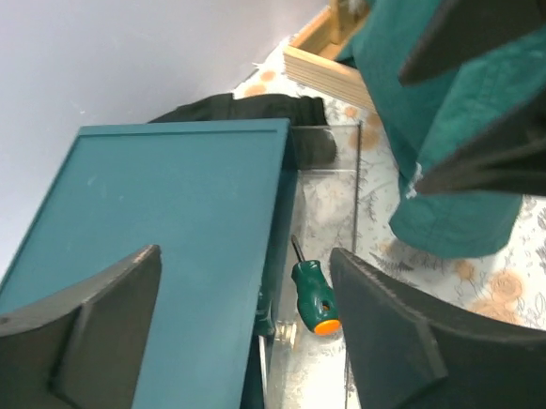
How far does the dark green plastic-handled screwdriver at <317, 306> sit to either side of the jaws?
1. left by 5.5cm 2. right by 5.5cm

2

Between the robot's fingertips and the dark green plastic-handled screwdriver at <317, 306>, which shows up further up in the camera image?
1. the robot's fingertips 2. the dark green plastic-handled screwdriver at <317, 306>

1

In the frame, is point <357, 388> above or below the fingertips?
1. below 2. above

1

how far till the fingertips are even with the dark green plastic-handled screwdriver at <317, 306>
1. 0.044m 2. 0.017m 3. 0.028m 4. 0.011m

1

